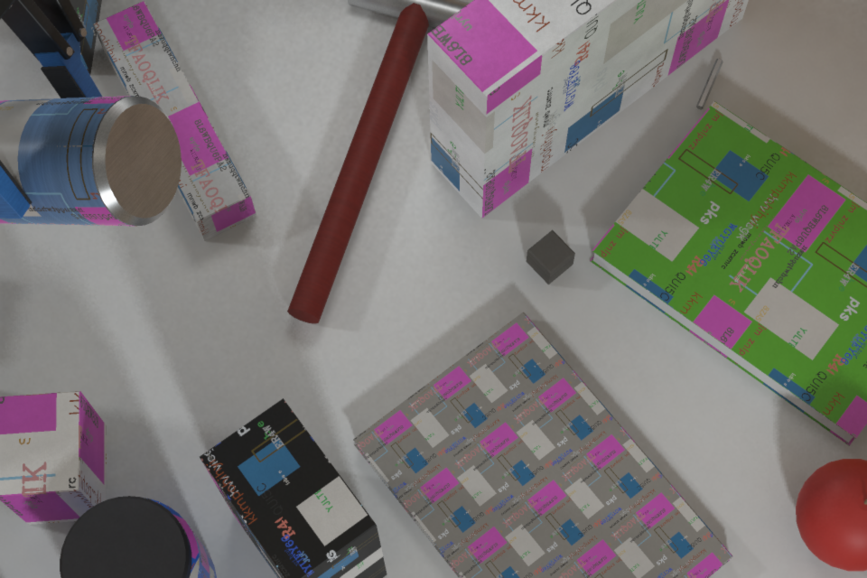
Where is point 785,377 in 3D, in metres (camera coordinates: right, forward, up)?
(0.251, 1.113, -0.063)

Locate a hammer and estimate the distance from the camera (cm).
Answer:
[366,146], 117.8 cm

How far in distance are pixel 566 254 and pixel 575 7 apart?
200 millimetres

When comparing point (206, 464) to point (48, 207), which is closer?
point (48, 207)

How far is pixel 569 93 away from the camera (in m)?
1.101

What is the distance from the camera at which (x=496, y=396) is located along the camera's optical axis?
3.664ft

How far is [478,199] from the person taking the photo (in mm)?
1158

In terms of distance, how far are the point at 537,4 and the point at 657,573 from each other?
39.3 centimetres

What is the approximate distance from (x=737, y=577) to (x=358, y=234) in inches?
14.68

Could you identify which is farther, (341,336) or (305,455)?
(341,336)

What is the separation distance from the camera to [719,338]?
1125mm

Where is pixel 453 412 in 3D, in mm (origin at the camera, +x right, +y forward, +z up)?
(14, 1113, -88)

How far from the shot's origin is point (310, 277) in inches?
44.90

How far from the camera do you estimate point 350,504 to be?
37.07 inches

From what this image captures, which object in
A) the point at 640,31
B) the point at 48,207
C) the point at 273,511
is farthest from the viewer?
the point at 640,31

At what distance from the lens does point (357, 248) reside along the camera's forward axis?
117.6cm

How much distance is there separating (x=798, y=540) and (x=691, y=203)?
25.7 centimetres

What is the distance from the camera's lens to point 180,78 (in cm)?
118.7
